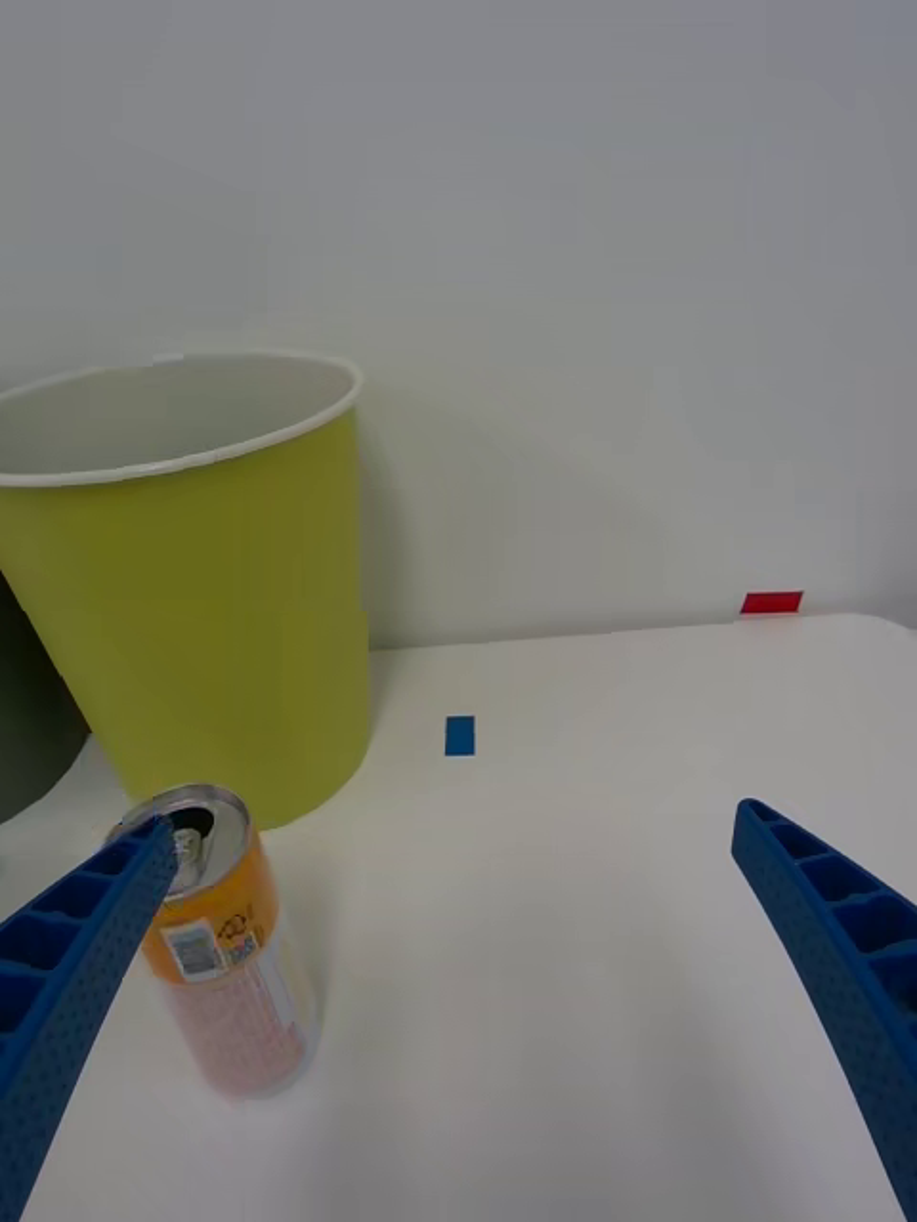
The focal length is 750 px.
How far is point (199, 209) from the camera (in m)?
0.412
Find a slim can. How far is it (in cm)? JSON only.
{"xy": [220, 948], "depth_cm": 25.1}
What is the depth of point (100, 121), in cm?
38.8
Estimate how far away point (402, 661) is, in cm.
55.9
